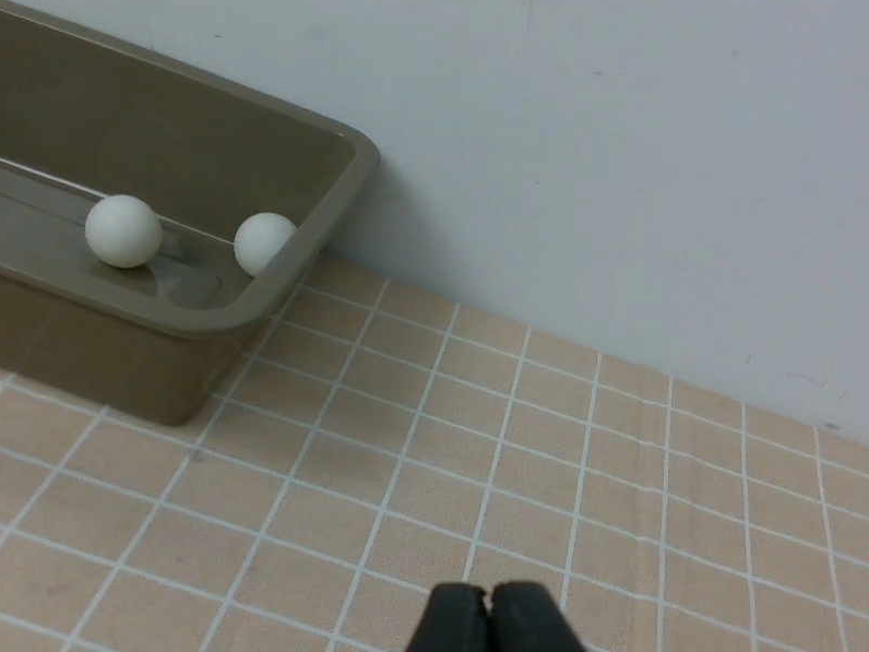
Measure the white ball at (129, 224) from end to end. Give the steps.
Real size ≈ 4.0 cm
Edges: (97, 257), (148, 206)
Size in pixels = √((148 - 97)² + (257 - 206)²) = 72 px
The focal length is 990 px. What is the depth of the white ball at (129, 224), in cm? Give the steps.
Depth = focal length × real size / size in pixels = 990 × 4.0 / 72 = 55.0 cm
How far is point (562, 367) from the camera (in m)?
0.617
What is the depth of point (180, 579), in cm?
42.5
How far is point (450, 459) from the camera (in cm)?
52.7
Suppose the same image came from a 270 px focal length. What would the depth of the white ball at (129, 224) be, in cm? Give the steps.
Depth = focal length × real size / size in pixels = 270 × 4.0 / 72 = 15.0 cm
